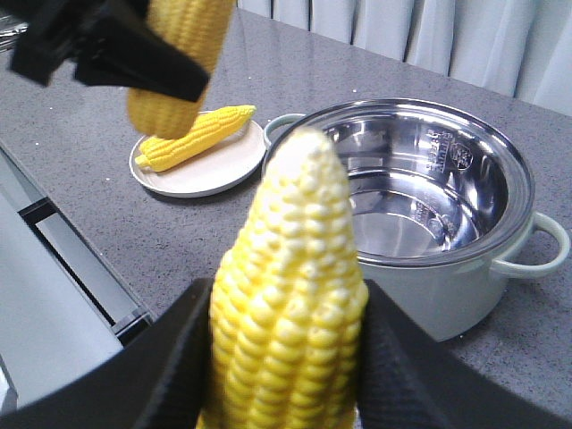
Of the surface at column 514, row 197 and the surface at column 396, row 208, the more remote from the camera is the surface at column 396, row 208.
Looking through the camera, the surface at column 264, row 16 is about 108.0 cm away.
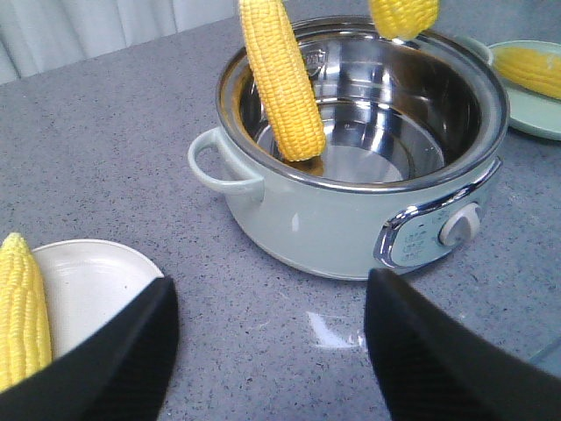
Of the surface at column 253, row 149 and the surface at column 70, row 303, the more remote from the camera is the surface at column 70, row 303.
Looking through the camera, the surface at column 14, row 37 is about 58.4 cm away.
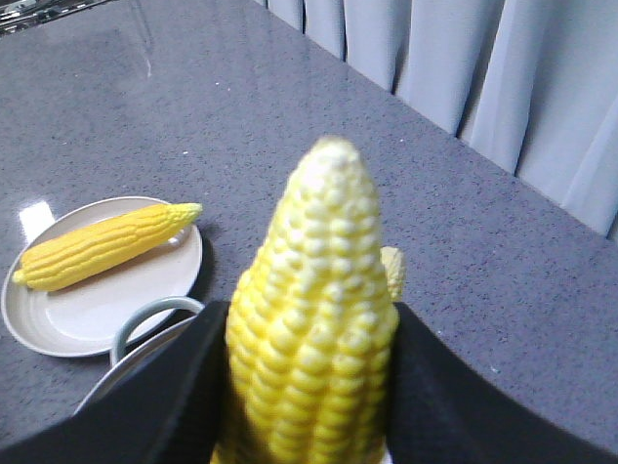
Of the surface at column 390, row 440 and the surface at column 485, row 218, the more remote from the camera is the surface at column 485, row 218.
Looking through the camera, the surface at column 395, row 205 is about 54.4 cm away.
